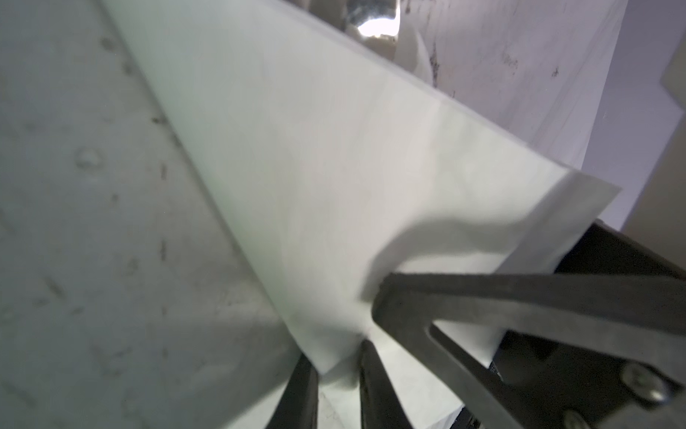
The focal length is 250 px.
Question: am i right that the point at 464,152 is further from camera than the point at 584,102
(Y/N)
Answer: N

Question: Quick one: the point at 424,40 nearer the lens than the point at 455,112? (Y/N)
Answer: N

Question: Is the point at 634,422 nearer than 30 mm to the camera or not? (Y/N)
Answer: N

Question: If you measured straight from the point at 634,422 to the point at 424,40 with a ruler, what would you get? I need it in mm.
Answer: About 118 mm apart.

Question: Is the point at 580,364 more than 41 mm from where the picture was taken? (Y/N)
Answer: Y

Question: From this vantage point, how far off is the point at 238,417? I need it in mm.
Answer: Approximately 83 mm.

